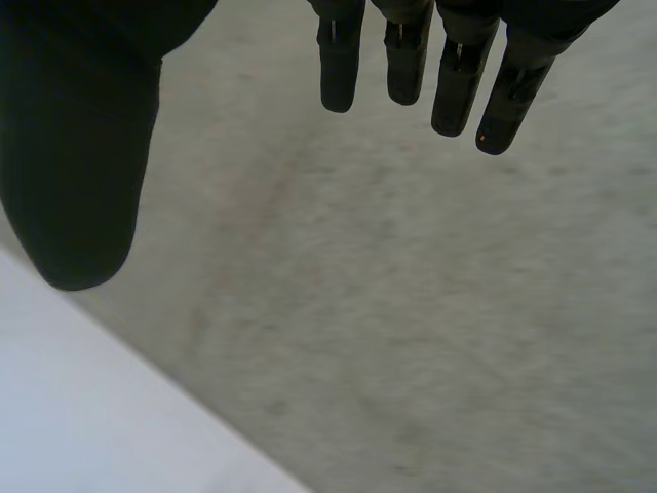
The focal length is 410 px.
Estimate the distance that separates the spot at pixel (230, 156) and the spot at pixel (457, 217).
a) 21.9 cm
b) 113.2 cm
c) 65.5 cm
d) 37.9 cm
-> d
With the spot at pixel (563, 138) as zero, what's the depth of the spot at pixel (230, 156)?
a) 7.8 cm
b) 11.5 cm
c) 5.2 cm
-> b
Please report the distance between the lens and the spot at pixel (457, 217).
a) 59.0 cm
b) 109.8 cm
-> a
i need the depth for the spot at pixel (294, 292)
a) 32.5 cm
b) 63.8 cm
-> b
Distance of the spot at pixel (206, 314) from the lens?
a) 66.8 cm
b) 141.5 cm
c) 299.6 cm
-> a
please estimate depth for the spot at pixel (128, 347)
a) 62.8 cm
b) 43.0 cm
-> a
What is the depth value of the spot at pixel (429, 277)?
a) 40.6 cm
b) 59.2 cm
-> b
